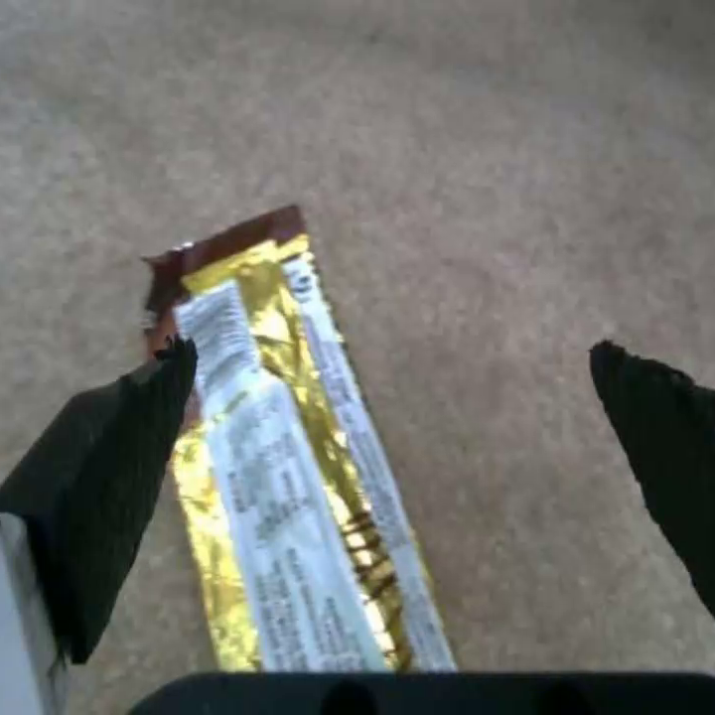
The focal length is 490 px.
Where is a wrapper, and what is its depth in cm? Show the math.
Pixel: (296, 446)
Edge pixels: (179, 497), (377, 435)
Size in the image = √((377 − 179)² + (497 − 435)²) = 207 px
Actual size ≈ 7.0 cm
Distance from the camera = focal length × actual size ÷ size in the image = 490 × 7.0 ÷ 207 = 16.6 cm
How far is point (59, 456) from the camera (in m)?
0.077
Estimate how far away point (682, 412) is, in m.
0.090
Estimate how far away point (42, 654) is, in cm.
6.4
